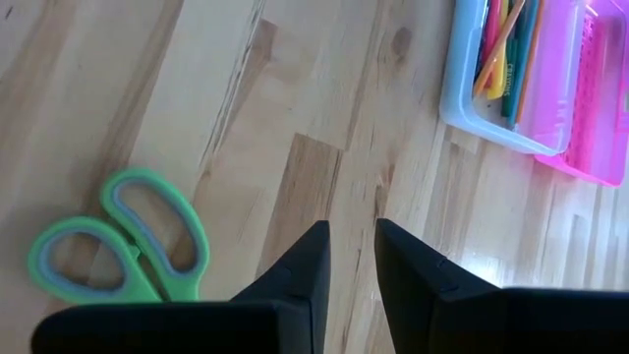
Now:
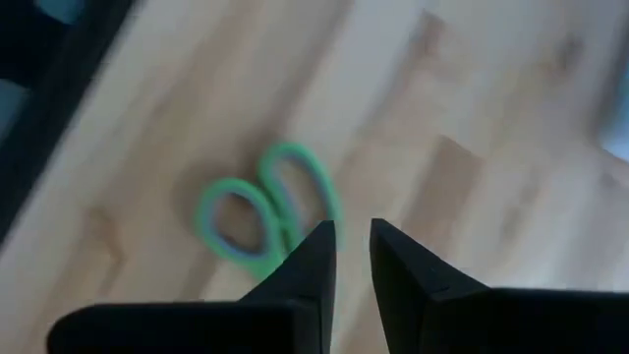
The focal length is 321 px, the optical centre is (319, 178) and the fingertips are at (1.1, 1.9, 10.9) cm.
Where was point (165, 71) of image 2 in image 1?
out of view
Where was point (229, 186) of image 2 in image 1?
[68, 226]
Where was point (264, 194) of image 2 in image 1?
[113, 225]
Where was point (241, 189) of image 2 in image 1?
[83, 226]
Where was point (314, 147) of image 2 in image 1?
[163, 169]
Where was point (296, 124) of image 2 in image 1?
[137, 147]
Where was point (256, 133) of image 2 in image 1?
[91, 162]
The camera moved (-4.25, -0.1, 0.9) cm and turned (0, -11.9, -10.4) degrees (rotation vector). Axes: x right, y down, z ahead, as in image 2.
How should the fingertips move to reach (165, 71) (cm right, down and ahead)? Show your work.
Match in image 1: out of view, so can't triangulate
Estimated depth: about 15.9 cm
Right of the camera = (x - centre x) * depth / focal length = (165 - 319) * 15.9 / 321 = -7.6 cm
Down from the camera = (y - centre y) * depth / focal length = (71 - 178) * 15.9 / 321 = -5.3 cm
From the fingertips = (right, down, depth) - fingertips = (-7.6, -5.3, 15.9) - (1.1, 1.9, 10.9) = (-8.7, -7.2, 5.0) cm
If I closed now, would that point be between the fingertips? no
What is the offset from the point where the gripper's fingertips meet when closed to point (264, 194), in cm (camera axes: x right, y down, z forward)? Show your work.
Match in image 1: (113, 225)
Lens distortion: small
With the camera's turn undone = (113, 225) rotated by (0, 11.9, 10.4) degrees = (192, 192)
Parallax in x = 192 - 264 = -72 px
Pixels from centre = 192 - 319 = -127 px
Depth = (focal length * move right - pixels from centre * move ahead) / parallax = (321 * (-4.25) - (-127) * 0.9) / (-72) = (-1364.25 - (-114.3)) / (-72) = -1249.95 / (-72) = 17.4 cm
Right of the camera = (x - centre x) * depth / focal length = (264 - 319) * 17.4 / 321 = -3.0 cm
Down from the camera = (y - centre y) * depth / focal length = (194 - 178) * 17.4 / 321 = 0.9 cm
From the fingertips = (right, down, depth) - fingertips = (-3.0, 0.9, 17.4) - (1.1, 1.9, 10.9) = (-4.1, -1.0, 6.5) cm
If I closed now, would that point be between the fingertips? no
